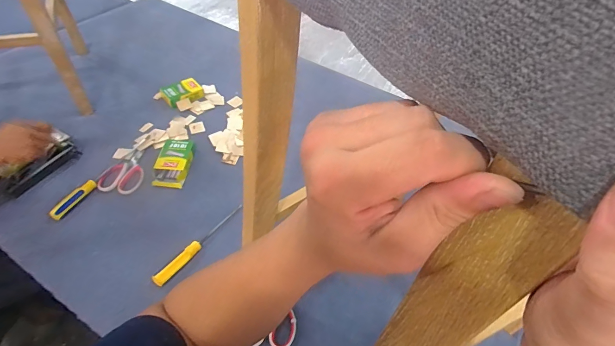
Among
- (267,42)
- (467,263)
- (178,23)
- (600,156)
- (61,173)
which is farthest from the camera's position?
(178,23)

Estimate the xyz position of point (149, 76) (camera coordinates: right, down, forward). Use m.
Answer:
(-0.536, -0.329, 1.178)

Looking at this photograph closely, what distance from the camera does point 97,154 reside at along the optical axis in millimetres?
964

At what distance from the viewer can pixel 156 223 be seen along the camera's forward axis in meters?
0.833

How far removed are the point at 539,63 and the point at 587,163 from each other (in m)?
0.033

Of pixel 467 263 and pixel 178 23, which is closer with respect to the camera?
pixel 467 263

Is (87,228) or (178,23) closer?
(87,228)

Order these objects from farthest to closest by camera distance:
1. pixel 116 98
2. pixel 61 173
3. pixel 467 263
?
1. pixel 116 98
2. pixel 61 173
3. pixel 467 263

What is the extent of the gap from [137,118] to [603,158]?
3.850 ft

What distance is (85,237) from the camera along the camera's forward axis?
80.0 centimetres

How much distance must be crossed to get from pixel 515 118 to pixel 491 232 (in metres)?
0.063

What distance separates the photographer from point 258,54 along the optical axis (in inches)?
12.80

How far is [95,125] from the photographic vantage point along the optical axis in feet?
3.483

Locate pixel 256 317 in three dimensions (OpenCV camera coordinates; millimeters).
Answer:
(-45, 128, 308)

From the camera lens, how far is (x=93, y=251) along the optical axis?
0.784 meters

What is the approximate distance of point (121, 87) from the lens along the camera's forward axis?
1.127 meters

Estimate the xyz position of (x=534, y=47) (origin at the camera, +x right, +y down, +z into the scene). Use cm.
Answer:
(6.5, -3.6, 10.0)

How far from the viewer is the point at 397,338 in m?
0.263

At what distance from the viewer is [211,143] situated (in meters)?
0.993

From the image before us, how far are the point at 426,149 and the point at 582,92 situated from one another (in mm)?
52

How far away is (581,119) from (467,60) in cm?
4.0

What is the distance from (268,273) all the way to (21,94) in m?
1.299

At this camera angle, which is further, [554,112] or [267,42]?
[267,42]
